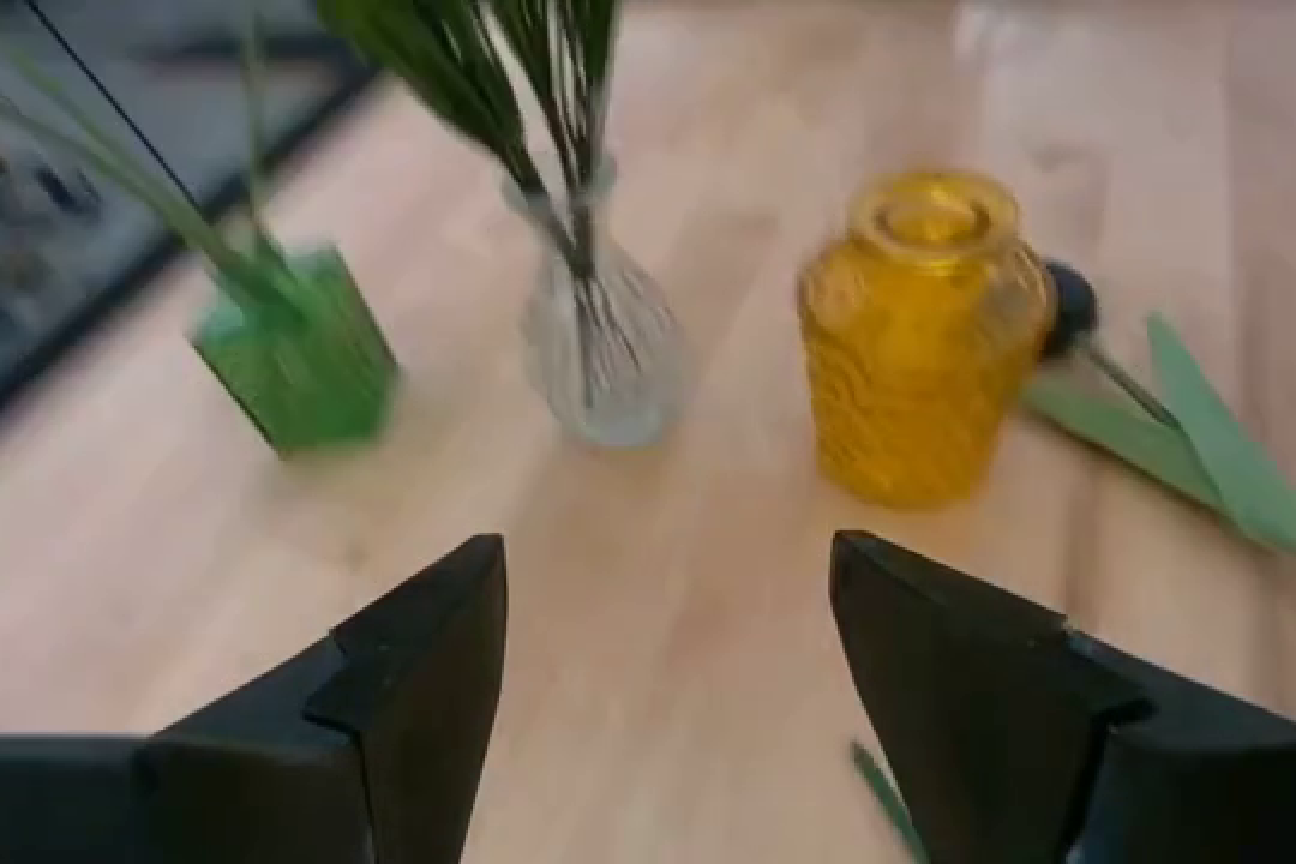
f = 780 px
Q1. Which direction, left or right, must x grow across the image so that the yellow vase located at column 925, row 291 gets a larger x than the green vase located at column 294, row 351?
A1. Right

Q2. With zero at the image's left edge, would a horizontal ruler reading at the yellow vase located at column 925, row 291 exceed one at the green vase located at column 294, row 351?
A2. Yes

